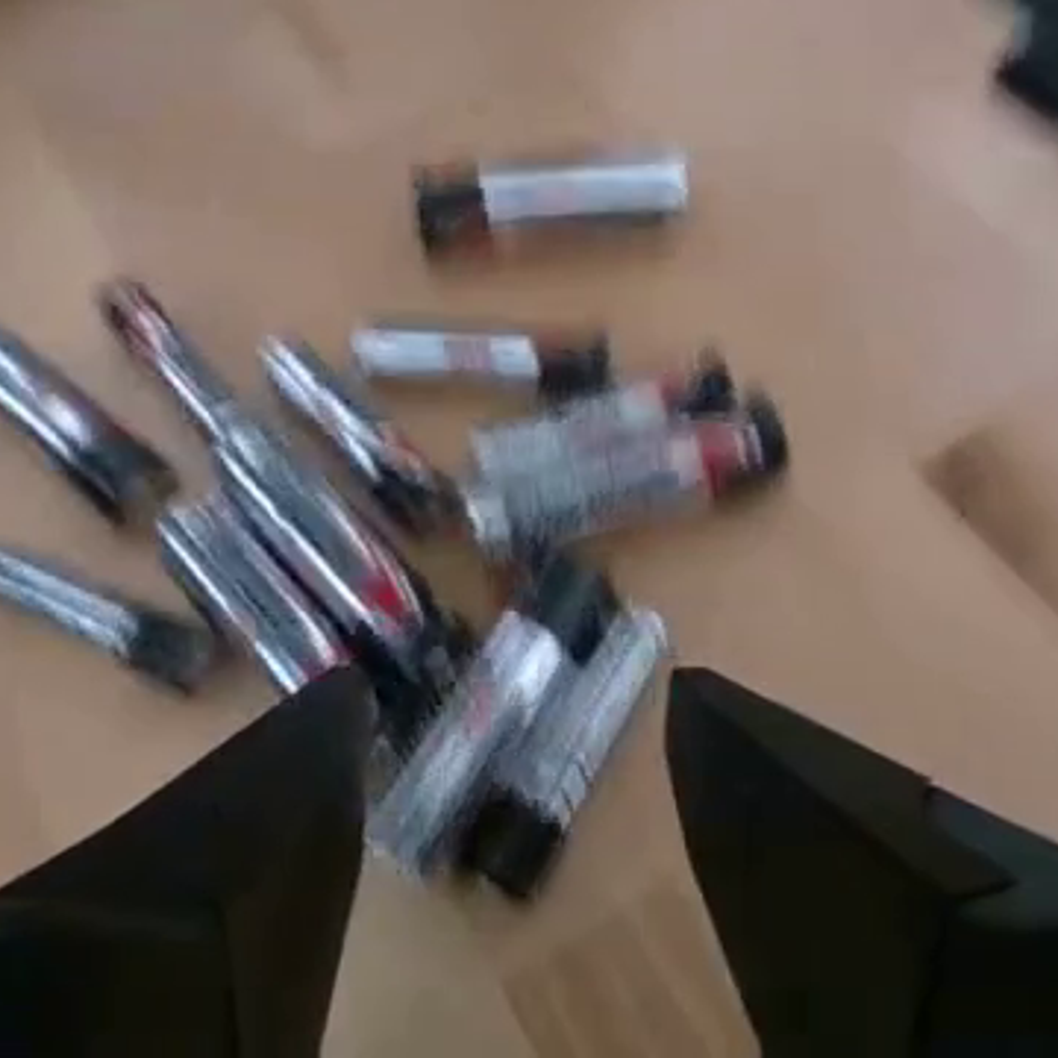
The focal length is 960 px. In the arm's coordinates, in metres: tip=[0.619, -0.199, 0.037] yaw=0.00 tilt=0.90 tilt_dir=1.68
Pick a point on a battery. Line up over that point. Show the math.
Battery: pixel (486, 201)
Going straight down, the gripper lands at: (548, 757)
Offset right in the image: about -0.005 m
Offset up in the image: about 0.105 m
Image right, in the arm's axes = (cos(yaw), sin(yaw)) = (cos(0.00), sin(0.00)) = (1.000, 0.000)
Image up, in the arm's axes = (-sin(yaw), cos(yaw)) = (0.000, 1.000)
Move = offset right * image right + offset up * image up = -0.005 * (1.000, 0.000) + 0.105 * (0.000, 1.000) = (-0.005, 0.105) m
Goal = tip + move = (0.619, -0.199) + (-0.005, 0.105) = (0.614, -0.094) m
Length of the move = sqrt((-0.005)^2 + 0.105^2) = 0.105 m
Already lined up (within 0.02 m)? 0.105 >= 0.02, so no
